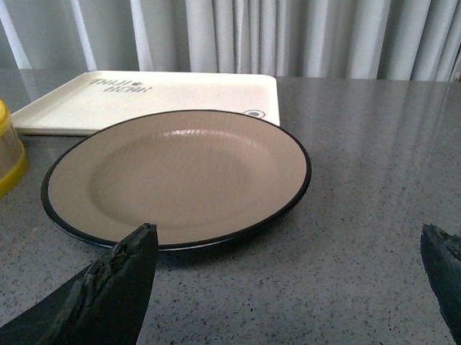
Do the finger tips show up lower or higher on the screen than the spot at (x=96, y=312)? Higher.
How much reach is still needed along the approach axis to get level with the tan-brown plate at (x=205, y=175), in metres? 0.195 metres.
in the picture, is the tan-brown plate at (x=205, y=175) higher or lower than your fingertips Higher.
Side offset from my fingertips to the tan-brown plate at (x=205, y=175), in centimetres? 5.8 centimetres left.
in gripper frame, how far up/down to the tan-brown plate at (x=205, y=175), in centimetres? 10.3 centimetres down.
